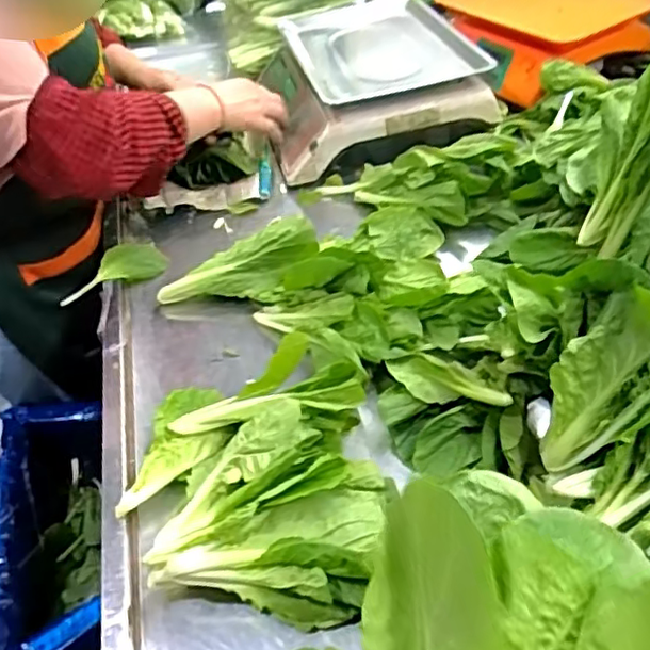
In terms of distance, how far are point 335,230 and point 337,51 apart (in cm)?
33.0

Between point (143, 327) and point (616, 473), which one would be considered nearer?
point (616, 473)

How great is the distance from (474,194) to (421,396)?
329 millimetres

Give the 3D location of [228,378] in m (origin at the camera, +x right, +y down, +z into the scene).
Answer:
(-0.101, 0.056, 0.709)

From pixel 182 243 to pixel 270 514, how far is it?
52.0cm

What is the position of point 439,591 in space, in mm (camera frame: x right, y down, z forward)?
(53, 124, 314)

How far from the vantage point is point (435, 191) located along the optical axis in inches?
32.01

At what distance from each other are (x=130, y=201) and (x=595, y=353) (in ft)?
2.157

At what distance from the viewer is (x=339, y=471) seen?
54.5 centimetres

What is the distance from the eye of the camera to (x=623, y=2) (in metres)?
0.954

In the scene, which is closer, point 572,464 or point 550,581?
point 550,581

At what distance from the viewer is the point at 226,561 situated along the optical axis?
1.665 feet

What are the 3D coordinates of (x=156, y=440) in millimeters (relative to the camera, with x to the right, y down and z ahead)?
(-157, 108, 634)

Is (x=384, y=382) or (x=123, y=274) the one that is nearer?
(x=384, y=382)

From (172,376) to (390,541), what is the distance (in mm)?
439

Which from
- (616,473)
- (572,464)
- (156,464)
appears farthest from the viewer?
(156,464)

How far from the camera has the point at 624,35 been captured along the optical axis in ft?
3.198

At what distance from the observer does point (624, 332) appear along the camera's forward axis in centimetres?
48.3

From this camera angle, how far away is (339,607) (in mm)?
501

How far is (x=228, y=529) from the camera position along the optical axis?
0.514 metres

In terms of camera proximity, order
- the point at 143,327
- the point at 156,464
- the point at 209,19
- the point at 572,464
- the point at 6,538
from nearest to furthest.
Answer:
the point at 572,464, the point at 156,464, the point at 143,327, the point at 6,538, the point at 209,19

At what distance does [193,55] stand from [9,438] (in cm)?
75.7

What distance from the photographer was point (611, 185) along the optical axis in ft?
1.881
